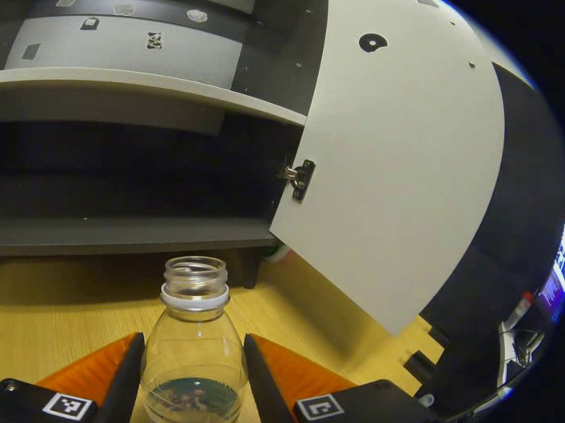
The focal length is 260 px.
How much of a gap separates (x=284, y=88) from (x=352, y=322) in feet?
1.48

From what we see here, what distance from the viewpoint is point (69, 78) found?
0.13 meters

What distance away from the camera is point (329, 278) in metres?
0.28

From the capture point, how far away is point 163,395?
8.5 centimetres

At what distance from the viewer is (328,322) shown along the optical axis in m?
0.37

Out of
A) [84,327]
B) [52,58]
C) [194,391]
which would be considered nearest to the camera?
[194,391]

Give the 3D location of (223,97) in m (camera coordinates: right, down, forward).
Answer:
(-0.050, -0.132, 0.232)

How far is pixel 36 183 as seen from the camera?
0.25 meters

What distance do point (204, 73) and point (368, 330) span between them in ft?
2.09

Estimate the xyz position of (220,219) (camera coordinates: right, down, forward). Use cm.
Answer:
(-8.3, 1.3, 34.0)

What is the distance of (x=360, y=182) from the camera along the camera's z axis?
26.8 centimetres

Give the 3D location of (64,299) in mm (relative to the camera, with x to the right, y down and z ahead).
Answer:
(-260, 125, 210)

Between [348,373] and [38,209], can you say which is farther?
[348,373]

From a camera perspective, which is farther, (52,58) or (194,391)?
(52,58)

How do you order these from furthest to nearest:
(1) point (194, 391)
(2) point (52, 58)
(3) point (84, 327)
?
1. (2) point (52, 58)
2. (3) point (84, 327)
3. (1) point (194, 391)

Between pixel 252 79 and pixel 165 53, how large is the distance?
18.2 cm

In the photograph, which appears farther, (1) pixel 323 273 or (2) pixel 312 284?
(2) pixel 312 284

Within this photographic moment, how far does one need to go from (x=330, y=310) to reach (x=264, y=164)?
0.952 feet

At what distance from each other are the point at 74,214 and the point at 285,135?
0.30m

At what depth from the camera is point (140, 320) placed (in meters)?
0.24

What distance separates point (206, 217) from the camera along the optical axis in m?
0.33

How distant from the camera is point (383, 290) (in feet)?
0.77

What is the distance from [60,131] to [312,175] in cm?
42.3
